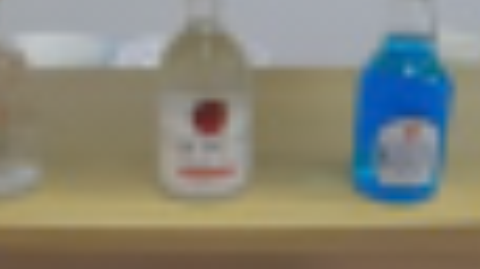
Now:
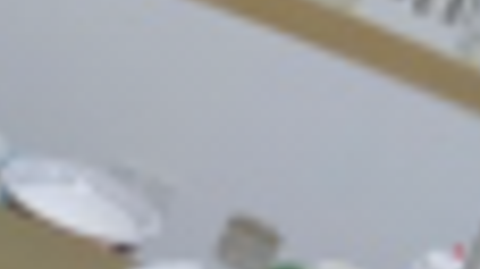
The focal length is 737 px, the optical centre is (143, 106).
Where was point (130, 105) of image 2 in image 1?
out of view
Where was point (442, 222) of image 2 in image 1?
out of view
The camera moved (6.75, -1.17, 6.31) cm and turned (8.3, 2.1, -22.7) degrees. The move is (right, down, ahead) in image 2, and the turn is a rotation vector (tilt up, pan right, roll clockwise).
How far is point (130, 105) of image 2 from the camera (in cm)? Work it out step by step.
In image 1: out of view, so can't triangulate
Estimated depth ~ 209.2 cm
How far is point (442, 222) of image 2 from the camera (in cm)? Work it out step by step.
In image 1: out of view, so can't triangulate
Estimated depth ~ 200.7 cm
